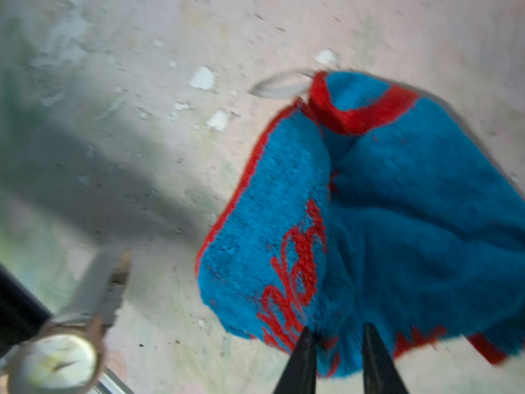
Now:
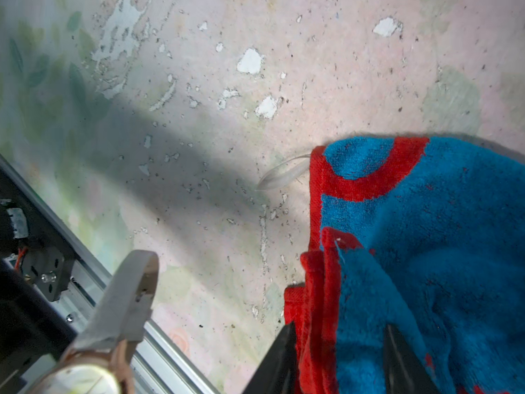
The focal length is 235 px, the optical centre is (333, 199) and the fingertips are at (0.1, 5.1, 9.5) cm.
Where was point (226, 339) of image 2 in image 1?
[169, 357]
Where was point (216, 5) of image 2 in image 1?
[170, 25]
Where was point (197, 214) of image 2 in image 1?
[141, 224]
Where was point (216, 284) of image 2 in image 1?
[160, 298]
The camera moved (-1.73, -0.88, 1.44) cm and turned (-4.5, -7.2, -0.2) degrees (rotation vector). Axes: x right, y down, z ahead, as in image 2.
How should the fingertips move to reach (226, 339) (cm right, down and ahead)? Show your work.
Same point in image 1: (169, 357)
Lens distortion: small
Corrected for the turn = (169, 357) rotated by (4.5, 7.2, 0.2) degrees = (215, 321)
Shift in y = 321 − 339 = -18 px
Pixels from centre = 321 − 199 = 122 px
Depth = (focal length × move down − pixels from centre × move ahead) ÷ shift = (235 × (-0.88) − 122 × 1.44) ÷ (-18) = (-206.8 − 175.68) ÷ (-18) = -382.48 ÷ (-18) = 21.2 cm
Right of the camera ≈ -9.8 cm
Down from the camera ≈ 11.7 cm
From the fingertips = (right, down, depth) − fingertips = (-9.8, 11.7, 21.2) − (0.1, 5.1, 9.5) = (-9.9, 6.6, 11.7) cm
Between the fingers? no
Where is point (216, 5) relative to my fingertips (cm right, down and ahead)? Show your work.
Same point in image 1: (170, 25)
Lens distortion: small, but non-square pixels can throw off triangulation
Depth by eye ≈ 18.5 cm
Right of the camera ≈ -9.3 cm
Down from the camera ≈ -14.3 cm
From the fingertips = (right, down, depth) − fingertips = (-9.3, -14.3, 18.5) − (0.1, 5.1, 9.5) = (-9.4, -19.4, 9.0) cm
Between the fingers? no
